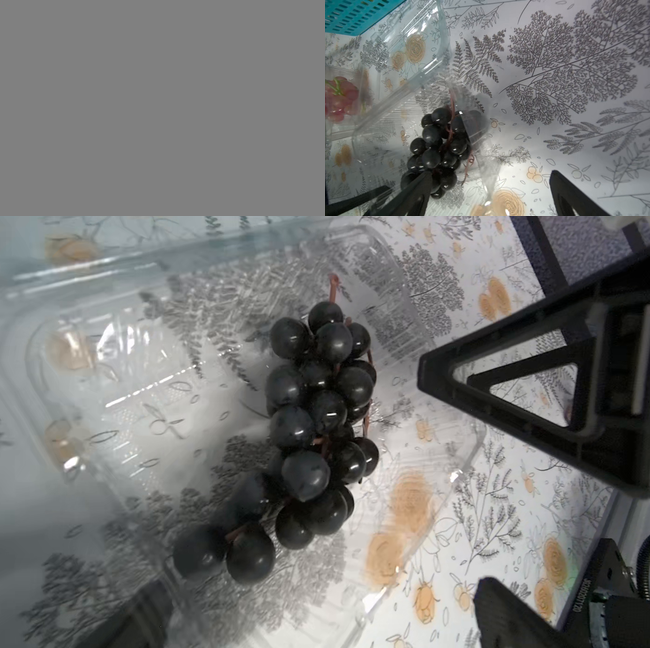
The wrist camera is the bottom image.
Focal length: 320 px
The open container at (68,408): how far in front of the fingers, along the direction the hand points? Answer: Roughly 4.9 cm
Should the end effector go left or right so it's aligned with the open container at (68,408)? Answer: Left
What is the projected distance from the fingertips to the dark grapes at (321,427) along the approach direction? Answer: Roughly 6.4 cm
